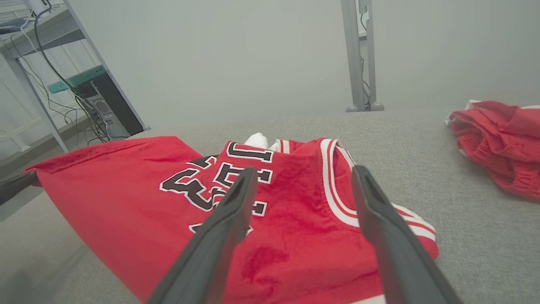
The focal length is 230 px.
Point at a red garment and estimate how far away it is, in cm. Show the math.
Pixel: (535, 145)
Opposite edges: (524, 197), (530, 108)
Span in pixels = √((530 − 524)² + (197 − 108)²) = 89 px
Physical span ≈ 7.4 cm
Distance from the camera = focal length × physical span / span in pixels = 230 × 7.4 / 89 = 19.1 cm
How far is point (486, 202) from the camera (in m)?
0.201
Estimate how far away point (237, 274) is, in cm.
16.1
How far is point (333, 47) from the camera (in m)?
0.659
